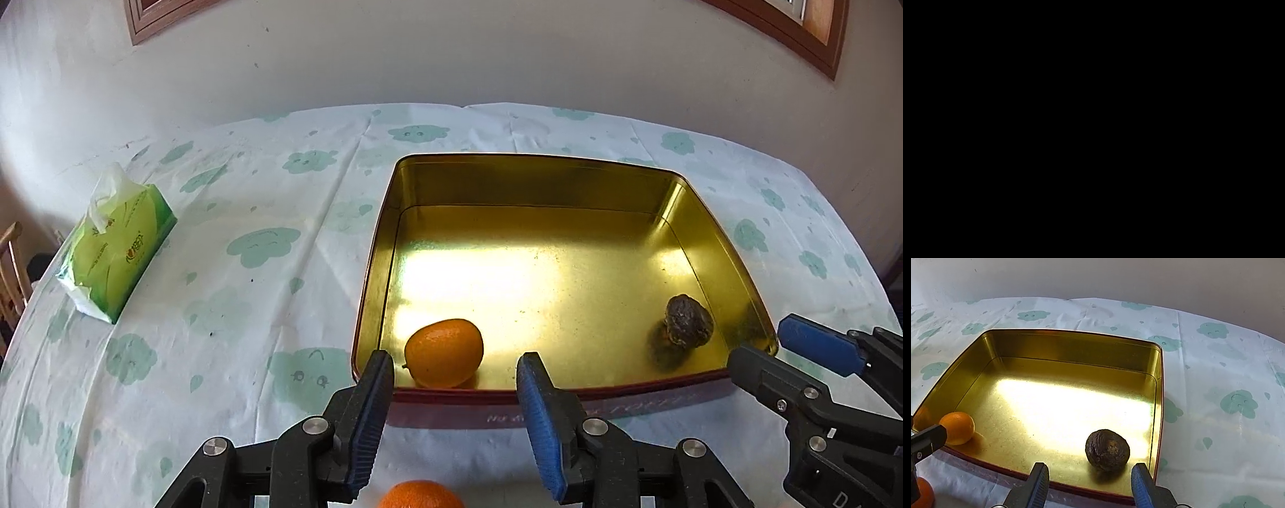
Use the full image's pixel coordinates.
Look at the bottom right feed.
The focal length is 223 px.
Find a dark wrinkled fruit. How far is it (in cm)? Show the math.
Pixel: (1108, 450)
Endpoints: (1086, 440), (1128, 461)
Size in pixels = √((1128 − 1086)² + (461 − 440)²) = 47 px
Actual size ≈ 3.9 cm
Distance from the camera = focal length × actual size / size in pixels = 223 × 3.9 / 47 = 18.5 cm
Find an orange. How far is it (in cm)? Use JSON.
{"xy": [957, 426], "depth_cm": 19.6}
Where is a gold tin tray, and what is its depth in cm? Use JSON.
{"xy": [1054, 397], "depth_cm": 25.3}
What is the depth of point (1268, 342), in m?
0.33
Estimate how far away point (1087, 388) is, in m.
0.26
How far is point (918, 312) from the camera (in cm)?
52.2
